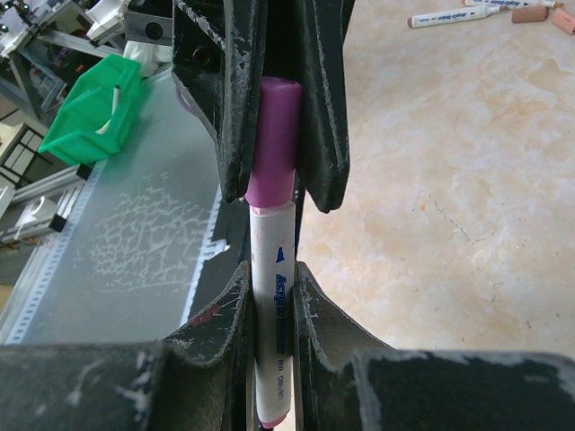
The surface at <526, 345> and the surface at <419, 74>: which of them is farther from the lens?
The surface at <419, 74>.
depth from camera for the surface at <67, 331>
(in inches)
Around 20.9 inches.
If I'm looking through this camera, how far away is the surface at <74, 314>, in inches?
Around 21.5 inches.
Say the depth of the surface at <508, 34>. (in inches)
Around 15.4 inches.
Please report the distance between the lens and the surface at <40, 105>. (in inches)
Around 134.4 inches.
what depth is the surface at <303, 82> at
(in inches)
Around 3.5 inches.
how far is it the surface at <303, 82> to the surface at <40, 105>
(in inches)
Around 161.1 inches.
